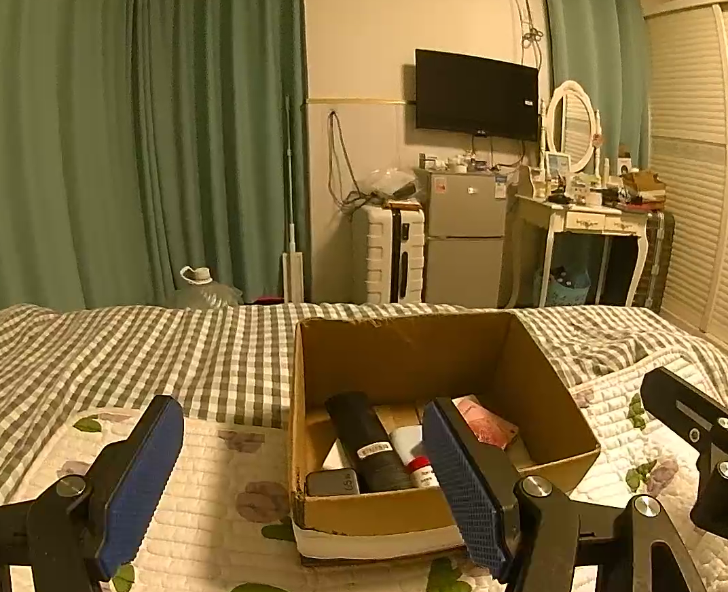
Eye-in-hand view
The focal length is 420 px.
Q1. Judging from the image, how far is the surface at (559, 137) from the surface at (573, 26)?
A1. 75 centimeters

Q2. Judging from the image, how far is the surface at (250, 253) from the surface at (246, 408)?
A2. 194 centimeters

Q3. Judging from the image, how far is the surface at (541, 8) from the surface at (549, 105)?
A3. 66 centimeters

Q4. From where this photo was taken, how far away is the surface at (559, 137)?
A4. 211 centimeters

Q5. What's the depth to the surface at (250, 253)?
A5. 225 centimeters

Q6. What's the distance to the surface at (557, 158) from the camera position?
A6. 210 centimeters

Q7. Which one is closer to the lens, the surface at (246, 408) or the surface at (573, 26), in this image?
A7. the surface at (246, 408)

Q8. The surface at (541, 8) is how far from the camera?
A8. 194 centimeters

